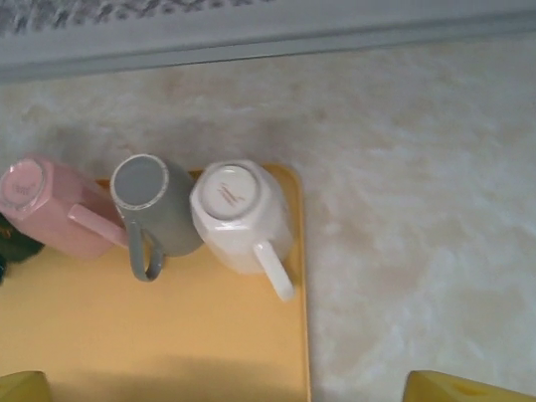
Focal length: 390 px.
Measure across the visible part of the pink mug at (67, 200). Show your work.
True size ~ 7.7 cm
Opposite edges: (46, 244), (81, 173)
Size in pixels = sqrt((81 - 46)**2 + (244 - 173)**2) = 79 px
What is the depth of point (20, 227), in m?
0.352
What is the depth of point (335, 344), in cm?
35.6
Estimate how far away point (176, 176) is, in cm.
33.3
